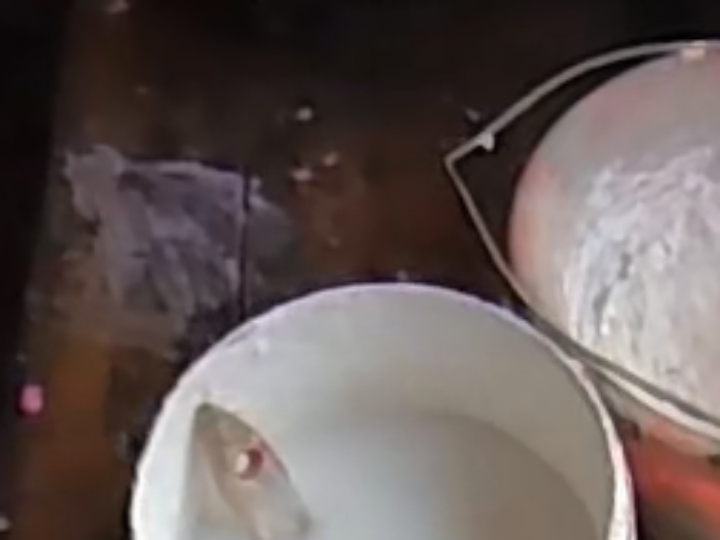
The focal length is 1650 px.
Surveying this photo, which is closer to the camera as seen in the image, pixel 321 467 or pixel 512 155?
pixel 321 467

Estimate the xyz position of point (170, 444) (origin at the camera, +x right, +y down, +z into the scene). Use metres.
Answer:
(-0.069, 0.064, 0.614)

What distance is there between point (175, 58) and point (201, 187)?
0.11m

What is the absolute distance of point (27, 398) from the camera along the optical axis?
0.87m

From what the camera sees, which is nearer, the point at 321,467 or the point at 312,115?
the point at 321,467

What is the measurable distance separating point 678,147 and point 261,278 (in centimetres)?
25.4

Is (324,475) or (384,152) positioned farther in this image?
(384,152)

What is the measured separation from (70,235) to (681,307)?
0.36m

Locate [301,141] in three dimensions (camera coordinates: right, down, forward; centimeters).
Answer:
(-3.5, -7.7, 98.4)

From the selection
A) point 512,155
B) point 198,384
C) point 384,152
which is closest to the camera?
point 198,384

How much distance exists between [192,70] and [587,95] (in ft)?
1.15

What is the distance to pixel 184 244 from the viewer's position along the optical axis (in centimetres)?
94.3

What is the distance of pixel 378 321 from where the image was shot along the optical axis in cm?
64.6

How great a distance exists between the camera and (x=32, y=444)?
854mm

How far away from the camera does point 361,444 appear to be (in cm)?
65.2

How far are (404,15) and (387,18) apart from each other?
12 mm

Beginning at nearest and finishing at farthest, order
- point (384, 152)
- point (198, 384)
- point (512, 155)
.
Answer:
point (198, 384), point (512, 155), point (384, 152)

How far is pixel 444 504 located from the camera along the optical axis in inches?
25.82

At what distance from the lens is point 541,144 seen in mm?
741

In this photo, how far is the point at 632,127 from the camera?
77.3 centimetres

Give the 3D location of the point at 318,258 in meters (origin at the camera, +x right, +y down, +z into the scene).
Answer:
(-0.023, -0.007, 0.924)

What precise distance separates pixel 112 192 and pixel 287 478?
1.223 feet

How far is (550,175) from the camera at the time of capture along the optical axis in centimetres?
74.0
